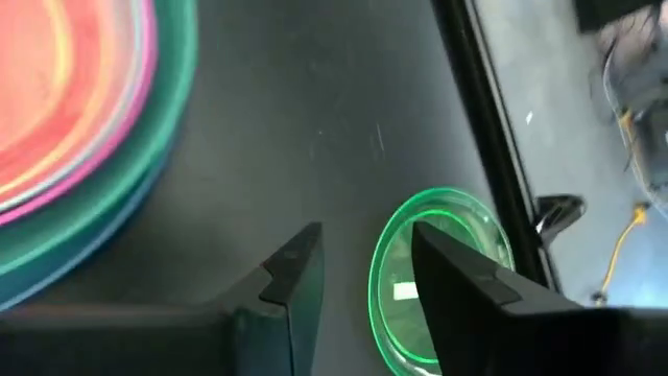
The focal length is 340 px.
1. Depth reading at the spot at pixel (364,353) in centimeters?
approx. 24.1 cm
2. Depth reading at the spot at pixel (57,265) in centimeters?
approx. 16.7 cm
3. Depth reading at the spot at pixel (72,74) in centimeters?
approx. 17.6 cm
